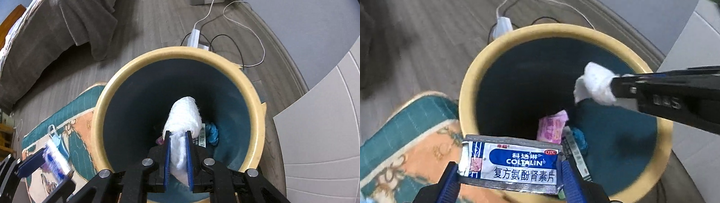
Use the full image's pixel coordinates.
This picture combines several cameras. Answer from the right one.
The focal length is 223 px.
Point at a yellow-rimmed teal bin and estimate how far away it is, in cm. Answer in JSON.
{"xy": [472, 74], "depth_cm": 25.4}
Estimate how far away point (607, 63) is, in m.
0.31
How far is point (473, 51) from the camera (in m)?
0.64
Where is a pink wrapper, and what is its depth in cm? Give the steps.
Location: (552, 125)
Edge pixels: (538, 123), (563, 127)
Apparent size = sqrt((563 - 538)^2 + (127 - 123)^2) = 25 px
Physical size ≈ 4.5 cm
Distance = focal length * physical size / apparent size = 223 * 4.5 / 25 = 40.1 cm
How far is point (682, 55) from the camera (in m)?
0.35
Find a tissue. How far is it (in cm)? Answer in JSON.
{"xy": [595, 87], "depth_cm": 20.8}
